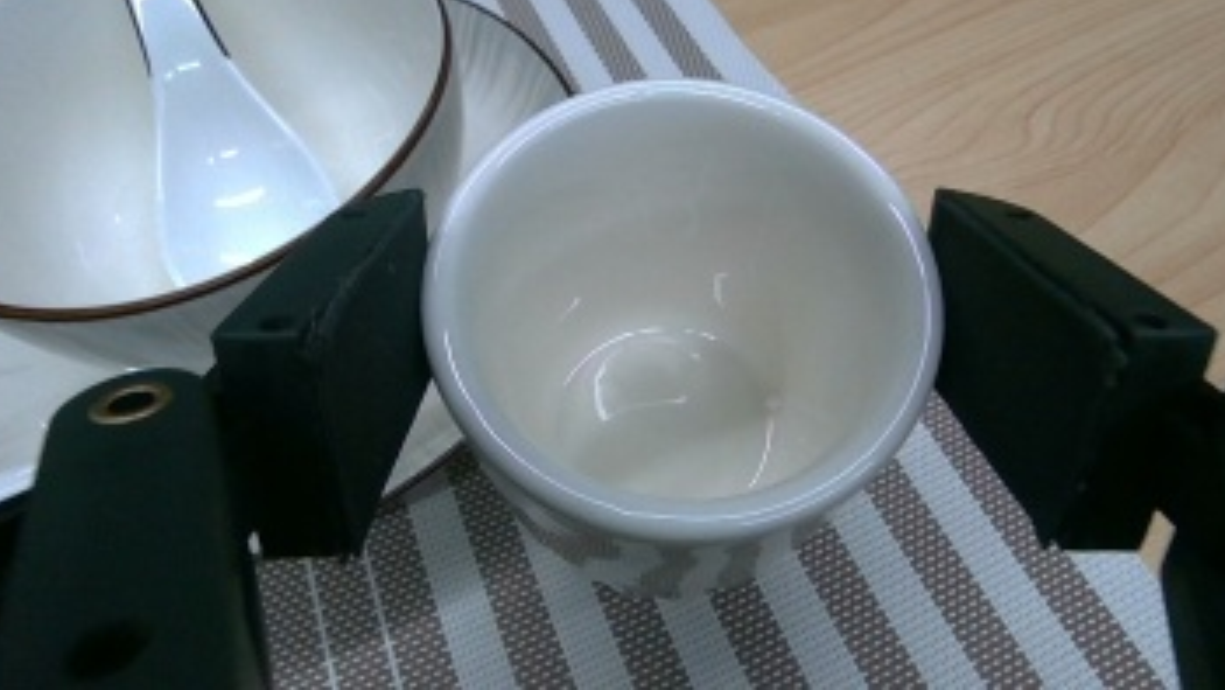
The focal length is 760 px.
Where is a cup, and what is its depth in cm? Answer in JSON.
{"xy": [680, 306], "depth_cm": 14.3}
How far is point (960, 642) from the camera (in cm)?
16.5
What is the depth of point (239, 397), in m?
0.073
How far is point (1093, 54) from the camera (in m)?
0.263
